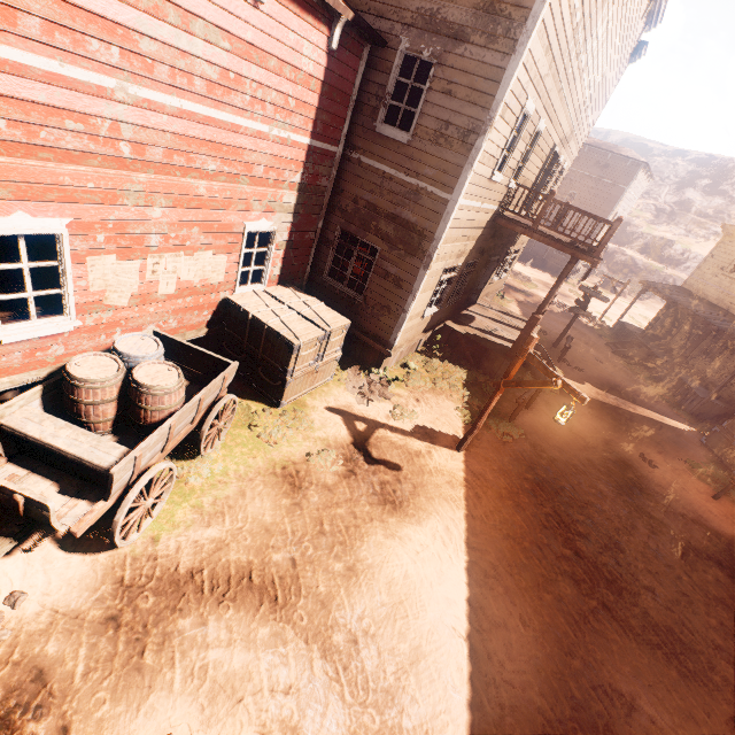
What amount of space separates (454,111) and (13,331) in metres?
8.52

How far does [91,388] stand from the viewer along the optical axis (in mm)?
4617

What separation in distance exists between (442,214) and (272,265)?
4089 millimetres

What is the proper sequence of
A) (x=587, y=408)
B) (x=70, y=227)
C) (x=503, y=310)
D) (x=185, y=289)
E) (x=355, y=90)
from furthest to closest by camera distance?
1. (x=503, y=310)
2. (x=587, y=408)
3. (x=355, y=90)
4. (x=185, y=289)
5. (x=70, y=227)

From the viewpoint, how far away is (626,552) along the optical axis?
27.0ft

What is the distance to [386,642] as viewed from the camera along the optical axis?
5.15 metres

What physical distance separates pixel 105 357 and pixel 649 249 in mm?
64700

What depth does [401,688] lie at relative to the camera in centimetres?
477

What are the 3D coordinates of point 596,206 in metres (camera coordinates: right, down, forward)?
(21.45, -15.11, 34.41)

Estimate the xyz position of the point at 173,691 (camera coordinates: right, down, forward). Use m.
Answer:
(-2.13, 3.57, 4.04)

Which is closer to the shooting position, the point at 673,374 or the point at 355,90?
the point at 355,90

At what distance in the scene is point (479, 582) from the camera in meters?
6.40

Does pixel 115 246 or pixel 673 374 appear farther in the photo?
pixel 673 374

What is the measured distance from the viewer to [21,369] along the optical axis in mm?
5445

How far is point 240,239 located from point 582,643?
31.5 feet

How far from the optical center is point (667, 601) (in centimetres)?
750

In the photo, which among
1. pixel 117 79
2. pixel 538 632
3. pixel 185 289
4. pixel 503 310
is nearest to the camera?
pixel 117 79

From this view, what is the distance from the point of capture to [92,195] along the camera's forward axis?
4996mm

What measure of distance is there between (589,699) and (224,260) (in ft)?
31.5

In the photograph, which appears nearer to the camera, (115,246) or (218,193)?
(115,246)

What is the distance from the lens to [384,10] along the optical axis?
759cm

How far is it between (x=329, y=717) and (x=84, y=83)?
7.98m

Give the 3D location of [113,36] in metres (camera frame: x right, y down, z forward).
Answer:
(-2.98, -3.88, 4.30)
